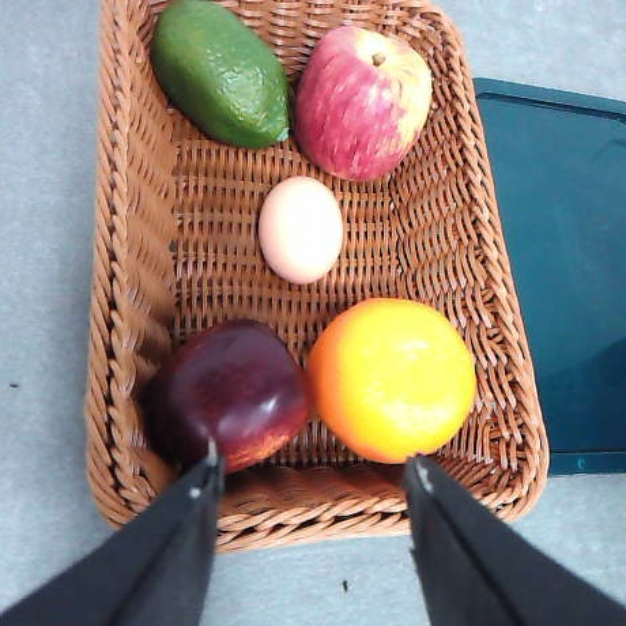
Prompt: With the gripper opened to 3.9 cm, will the red-yellow apple seen at (x=362, y=102) fit between the fingers?
Response: No.

Prompt: Please compute the straight-line distance between the dark purple-red fruit seen at (x=232, y=388) and the green avocado seen at (x=219, y=74). Tell me briefly.
Response: It's about 16.3 cm.

Prompt: The bright orange round fruit seen at (x=389, y=368) and the red-yellow apple seen at (x=362, y=102): which of them is farther from the lens? Tell me briefly.
Response: That would be the red-yellow apple.

Prompt: As seen in the photo, which lies farther from the camera: the dark purple-red fruit seen at (x=232, y=388) or the green avocado? Tell me briefly.
Response: I think the green avocado.

